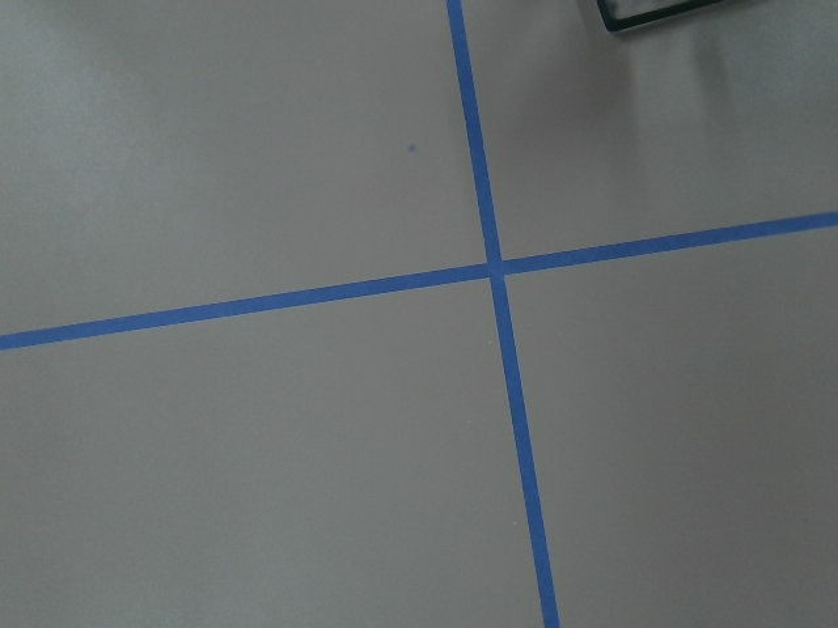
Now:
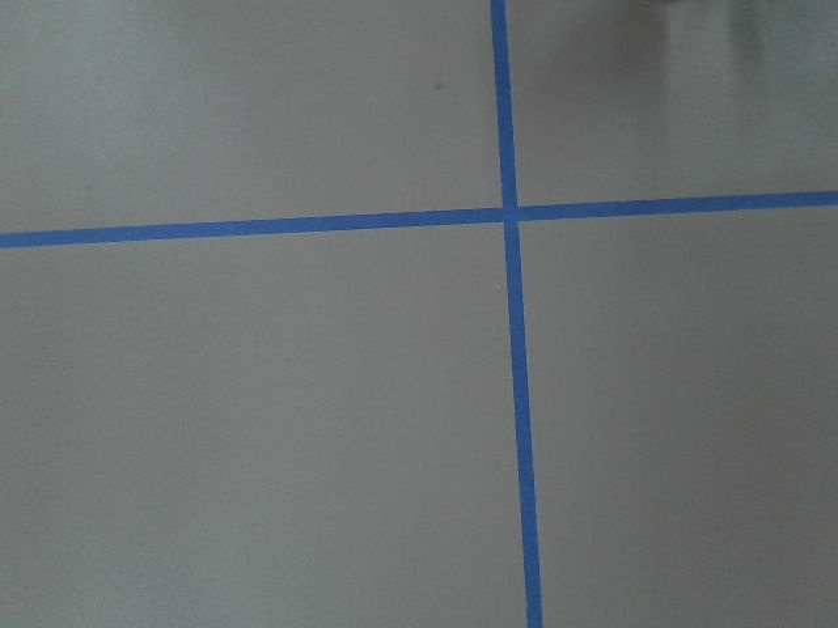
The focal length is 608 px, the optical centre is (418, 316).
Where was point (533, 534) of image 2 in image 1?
[549, 584]
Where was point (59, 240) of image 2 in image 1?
[50, 337]
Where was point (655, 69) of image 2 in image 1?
[624, 111]
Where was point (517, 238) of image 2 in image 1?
[505, 292]
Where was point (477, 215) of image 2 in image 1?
[462, 273]
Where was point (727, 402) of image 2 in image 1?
[726, 434]
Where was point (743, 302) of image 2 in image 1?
[733, 334]
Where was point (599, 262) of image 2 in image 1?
[587, 308]
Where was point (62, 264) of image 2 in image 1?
[55, 361]
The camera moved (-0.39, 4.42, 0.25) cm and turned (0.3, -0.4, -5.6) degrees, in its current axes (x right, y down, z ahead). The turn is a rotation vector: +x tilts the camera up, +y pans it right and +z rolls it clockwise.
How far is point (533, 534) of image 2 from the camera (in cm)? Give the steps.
In image 1: (549, 584)
Lens distortion: small
Without the rotation = (549, 584) rotated by (-0.3, 0.4, 5.6) degrees = (527, 600)
Parallax in y = 600 − 534 = 66 px
Pixels from centre = 600 − 316 = 284 px
Depth = (focal length × move down − pixels from centre × move ahead) / parallax = (608 × 4.42 − 284 × 0.25) / 66 = (2687.36 − 71) / 66 = 2616.36 / 66 = 39.6 cm
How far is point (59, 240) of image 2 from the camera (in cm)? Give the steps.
In image 1: (50, 337)
Lens distortion: small
Without the rotation = (50, 337) rotated by (-0.3, 0.4, 5.6) degrees = (55, 304)
Parallax in y = 304 − 240 = 64 px
Pixels from centre = 304 − 316 = -12 px
Depth = (focal length × move down − pixels from centre × move ahead) / parallax = (608 × 4.42 − (-12) × 0.25) / 64 = (2687.36 − (-3)) / 64 = 2690.36 / 64 = 42.0 cm
